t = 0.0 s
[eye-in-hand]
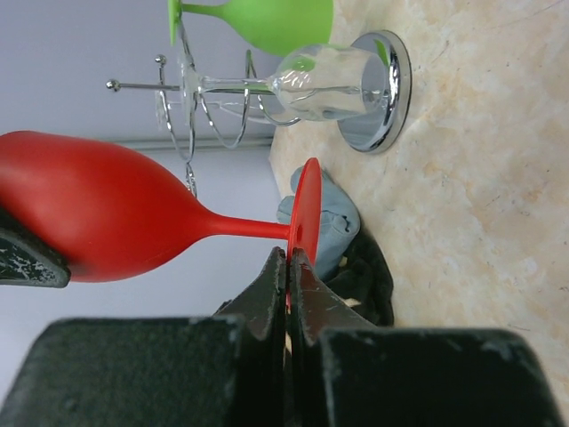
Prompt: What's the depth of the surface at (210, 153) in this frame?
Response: 0.902 meters

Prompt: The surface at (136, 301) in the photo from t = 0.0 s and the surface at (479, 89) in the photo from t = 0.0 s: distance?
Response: 0.643 meters

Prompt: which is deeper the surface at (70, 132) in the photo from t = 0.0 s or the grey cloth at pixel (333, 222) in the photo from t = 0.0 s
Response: the surface at (70, 132) in the photo from t = 0.0 s

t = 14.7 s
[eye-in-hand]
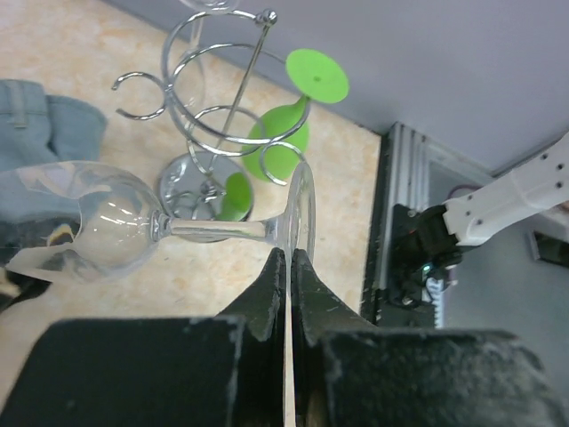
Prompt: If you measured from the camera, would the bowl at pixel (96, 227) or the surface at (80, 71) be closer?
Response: the bowl at pixel (96, 227)

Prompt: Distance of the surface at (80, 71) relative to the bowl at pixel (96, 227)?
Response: 0.499 meters

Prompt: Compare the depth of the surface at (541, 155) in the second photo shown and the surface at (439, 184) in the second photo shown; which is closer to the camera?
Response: the surface at (541, 155) in the second photo shown

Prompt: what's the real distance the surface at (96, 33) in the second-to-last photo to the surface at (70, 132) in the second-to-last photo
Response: 0.259 meters

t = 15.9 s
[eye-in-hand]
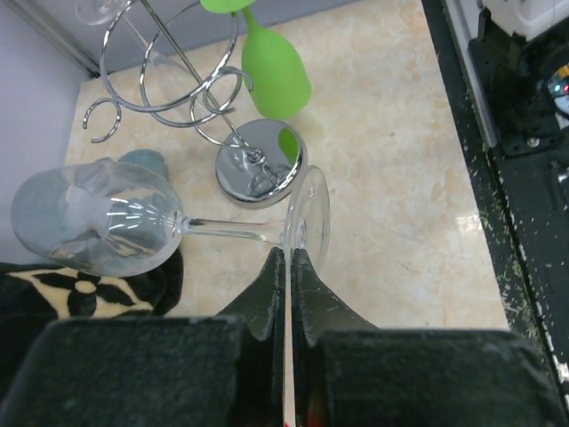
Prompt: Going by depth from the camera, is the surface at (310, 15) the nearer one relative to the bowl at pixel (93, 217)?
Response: no

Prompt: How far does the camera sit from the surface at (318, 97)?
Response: 0.564 meters

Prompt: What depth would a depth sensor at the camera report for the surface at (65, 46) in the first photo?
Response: 0.627 meters

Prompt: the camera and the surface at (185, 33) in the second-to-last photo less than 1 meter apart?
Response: yes

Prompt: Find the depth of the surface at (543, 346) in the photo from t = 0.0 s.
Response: 0.267 meters

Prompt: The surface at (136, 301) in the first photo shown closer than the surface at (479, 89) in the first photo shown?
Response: no

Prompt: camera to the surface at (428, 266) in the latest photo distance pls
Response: 0.430 meters

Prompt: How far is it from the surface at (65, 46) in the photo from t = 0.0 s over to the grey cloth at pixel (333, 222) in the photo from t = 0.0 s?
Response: 0.584 meters

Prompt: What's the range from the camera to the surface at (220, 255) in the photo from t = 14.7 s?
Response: 0.507 meters

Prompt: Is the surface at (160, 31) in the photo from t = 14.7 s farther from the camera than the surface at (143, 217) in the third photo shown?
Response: yes

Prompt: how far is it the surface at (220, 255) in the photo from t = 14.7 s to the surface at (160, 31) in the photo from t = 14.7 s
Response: 0.438 meters

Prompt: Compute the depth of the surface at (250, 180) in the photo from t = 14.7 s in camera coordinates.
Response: 0.560 meters

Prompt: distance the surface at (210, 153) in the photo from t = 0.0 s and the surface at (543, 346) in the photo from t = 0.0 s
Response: 0.796 meters

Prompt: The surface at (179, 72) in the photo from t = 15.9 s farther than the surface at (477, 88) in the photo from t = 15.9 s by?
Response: 0.184 meters

